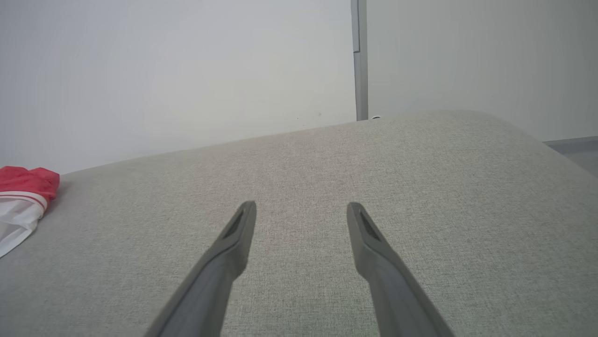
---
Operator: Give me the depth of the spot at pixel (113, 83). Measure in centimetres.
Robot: about 61.6 cm
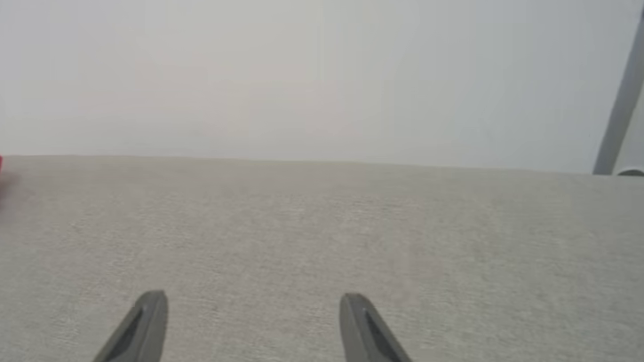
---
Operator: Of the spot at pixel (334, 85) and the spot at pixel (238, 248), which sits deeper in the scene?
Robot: the spot at pixel (334, 85)
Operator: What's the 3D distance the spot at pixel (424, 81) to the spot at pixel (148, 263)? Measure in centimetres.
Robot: about 43.5 cm
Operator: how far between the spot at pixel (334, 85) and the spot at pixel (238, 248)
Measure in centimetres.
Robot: about 37.2 cm
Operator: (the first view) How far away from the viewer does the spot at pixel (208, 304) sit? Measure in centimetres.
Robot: about 6.7 cm
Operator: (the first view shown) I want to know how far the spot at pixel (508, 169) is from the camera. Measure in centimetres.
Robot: about 27.0 cm
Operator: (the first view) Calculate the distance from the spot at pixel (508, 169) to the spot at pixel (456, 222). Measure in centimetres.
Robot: about 12.3 cm
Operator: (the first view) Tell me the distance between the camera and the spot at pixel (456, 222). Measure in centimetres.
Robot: about 22.0 cm
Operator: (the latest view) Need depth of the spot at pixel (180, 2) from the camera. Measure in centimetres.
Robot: about 60.4 cm
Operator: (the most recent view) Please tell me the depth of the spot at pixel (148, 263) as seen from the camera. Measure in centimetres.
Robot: about 29.1 cm
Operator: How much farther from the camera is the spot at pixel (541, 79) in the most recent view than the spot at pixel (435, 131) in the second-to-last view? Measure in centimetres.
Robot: 20.9 cm
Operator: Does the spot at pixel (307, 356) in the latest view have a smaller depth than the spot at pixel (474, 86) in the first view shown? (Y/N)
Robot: Y
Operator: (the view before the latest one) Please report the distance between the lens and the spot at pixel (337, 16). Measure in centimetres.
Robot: about 53.4 cm
